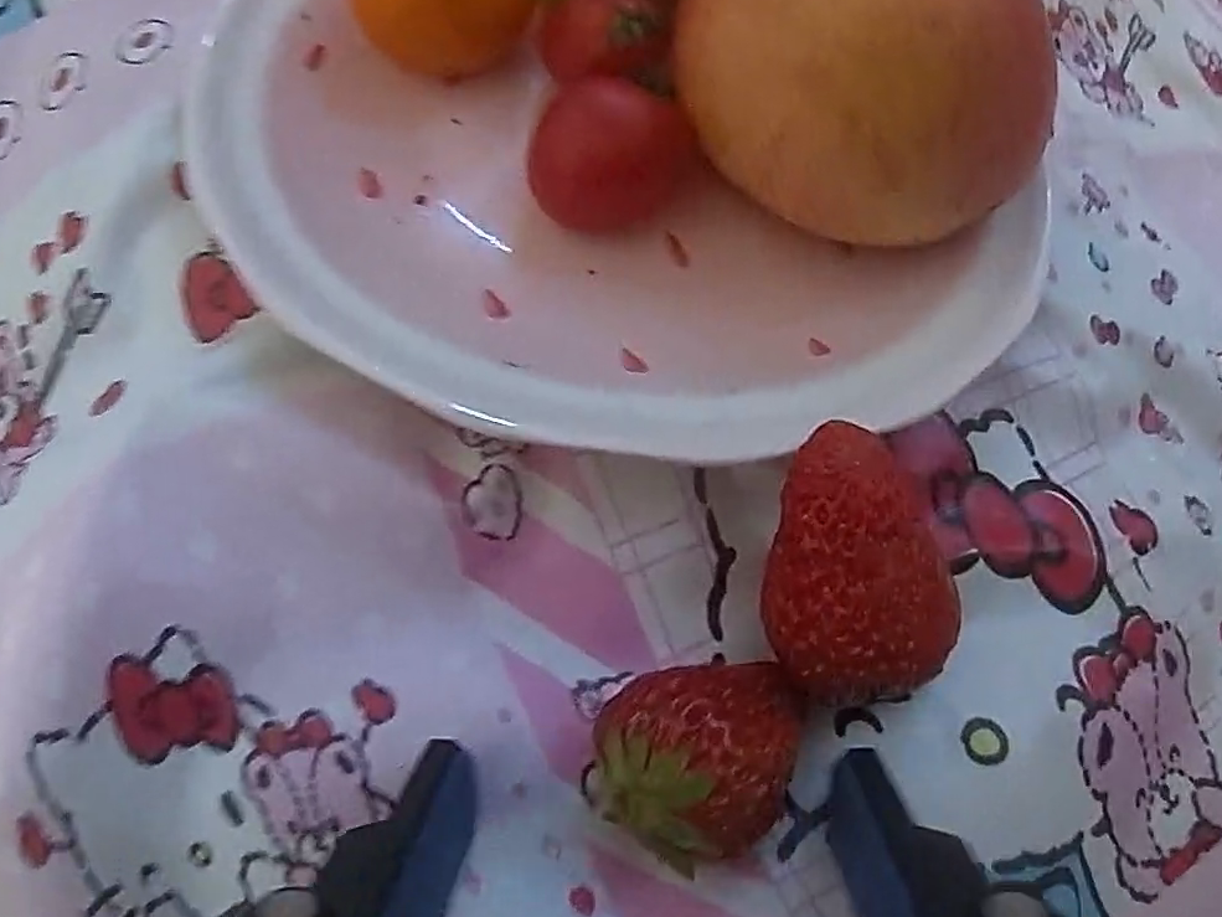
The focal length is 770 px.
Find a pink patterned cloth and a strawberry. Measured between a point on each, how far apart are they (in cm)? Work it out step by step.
Pink patterned cloth: at (61, 602), depth: about 10.3 cm
Strawberry: at (861, 607), depth: about 11.5 cm
Gap across the image: about 13.4 cm
Depth gap = 11.5 - 10.3 = 1.2 cm
Distance = sqrt(gap across the image^2 + depth gap^2) = sqrt(13.4^2 + 1.2^2) = 13.5 cm
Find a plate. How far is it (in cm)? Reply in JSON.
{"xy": [365, 192], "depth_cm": 14.0}
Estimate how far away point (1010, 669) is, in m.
0.14
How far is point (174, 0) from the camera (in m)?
0.12
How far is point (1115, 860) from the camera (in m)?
0.13
